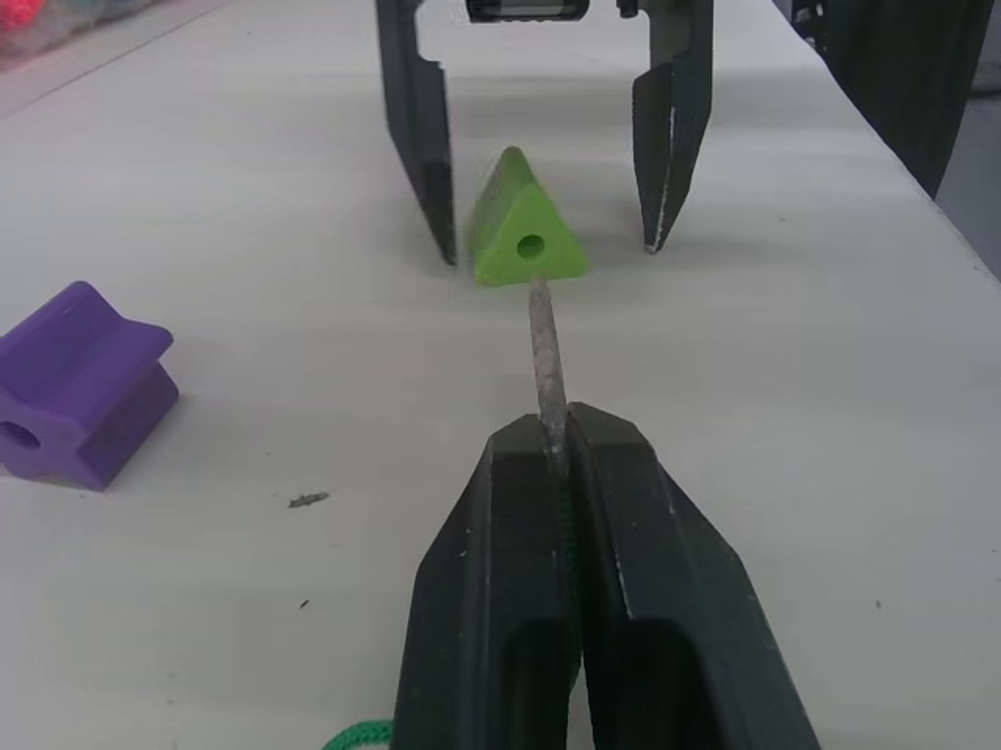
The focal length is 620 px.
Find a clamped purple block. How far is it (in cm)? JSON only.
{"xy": [85, 383], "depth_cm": 11.8}
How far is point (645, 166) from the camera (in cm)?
17.2
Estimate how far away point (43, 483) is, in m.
0.134
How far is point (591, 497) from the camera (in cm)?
7.0
